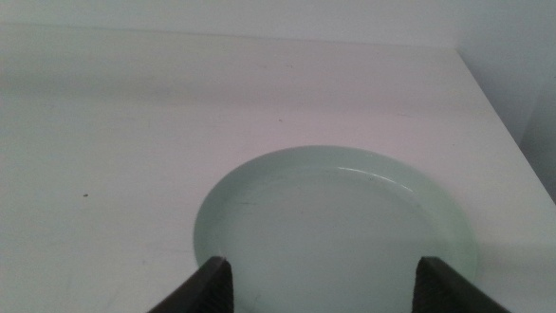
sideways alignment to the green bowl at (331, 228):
right: 1.3 centimetres
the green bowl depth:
31.4 centimetres
